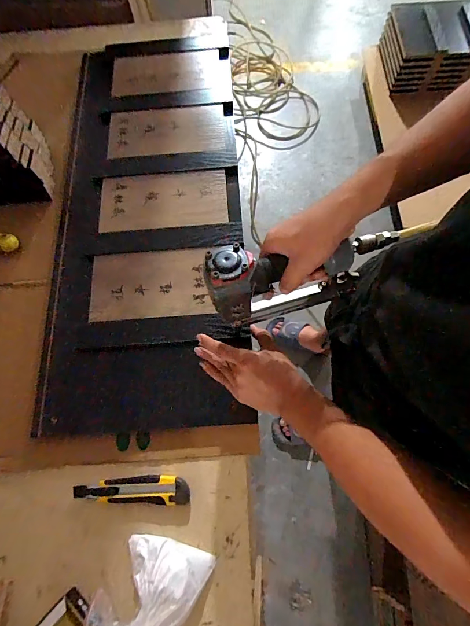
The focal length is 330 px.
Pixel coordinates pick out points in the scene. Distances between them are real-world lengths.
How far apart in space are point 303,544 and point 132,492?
3.174ft

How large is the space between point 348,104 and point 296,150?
1.422 ft

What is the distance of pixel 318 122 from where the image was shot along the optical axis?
177.5 cm

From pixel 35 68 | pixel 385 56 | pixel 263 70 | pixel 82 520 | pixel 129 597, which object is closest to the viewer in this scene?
pixel 129 597

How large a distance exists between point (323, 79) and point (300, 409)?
209.3 centimetres

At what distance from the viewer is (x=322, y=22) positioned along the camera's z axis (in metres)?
2.04

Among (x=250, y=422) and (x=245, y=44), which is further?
(x=245, y=44)

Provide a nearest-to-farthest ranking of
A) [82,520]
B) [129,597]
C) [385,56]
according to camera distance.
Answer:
[129,597] → [82,520] → [385,56]

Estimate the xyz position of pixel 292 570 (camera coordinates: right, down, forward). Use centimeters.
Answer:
(20.1, 90.1, 115.3)

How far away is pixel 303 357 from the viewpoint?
1.39 m

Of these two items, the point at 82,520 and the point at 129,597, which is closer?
the point at 129,597

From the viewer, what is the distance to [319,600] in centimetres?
112.5

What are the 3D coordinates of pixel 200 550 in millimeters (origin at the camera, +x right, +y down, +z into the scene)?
(-50, 348, 483)

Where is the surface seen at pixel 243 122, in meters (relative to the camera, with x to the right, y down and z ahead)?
(0.044, -1.001, 1.732)

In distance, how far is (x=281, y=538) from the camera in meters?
1.19

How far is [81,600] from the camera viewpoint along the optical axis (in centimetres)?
46.4

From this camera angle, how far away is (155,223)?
0.63 metres

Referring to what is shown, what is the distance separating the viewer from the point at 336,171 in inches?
66.05

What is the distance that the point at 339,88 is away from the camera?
185.9 centimetres

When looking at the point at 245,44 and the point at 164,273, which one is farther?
the point at 245,44

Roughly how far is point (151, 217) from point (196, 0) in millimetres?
1211

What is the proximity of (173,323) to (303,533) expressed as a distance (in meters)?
1.06

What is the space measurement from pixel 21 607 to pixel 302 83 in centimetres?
232.5
